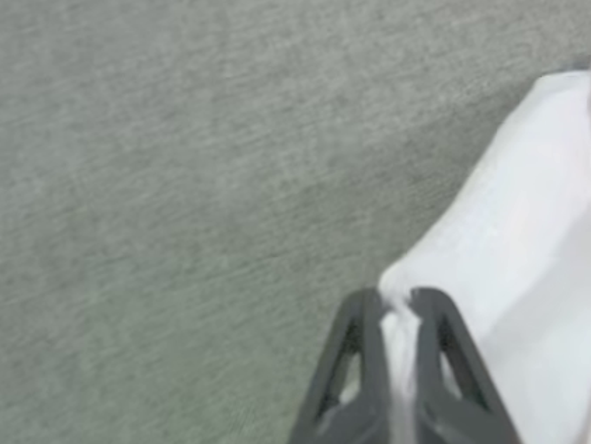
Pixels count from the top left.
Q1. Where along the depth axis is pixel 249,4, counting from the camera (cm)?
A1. I'd estimate 18.9cm.

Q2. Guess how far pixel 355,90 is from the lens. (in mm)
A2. The depth is 181mm.

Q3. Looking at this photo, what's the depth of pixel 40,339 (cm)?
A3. Depth: 17.9cm.

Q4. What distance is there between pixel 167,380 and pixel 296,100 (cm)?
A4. About 7.7cm.

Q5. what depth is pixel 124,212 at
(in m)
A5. I'd estimate 0.181m.

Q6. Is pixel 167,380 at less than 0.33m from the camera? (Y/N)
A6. Y

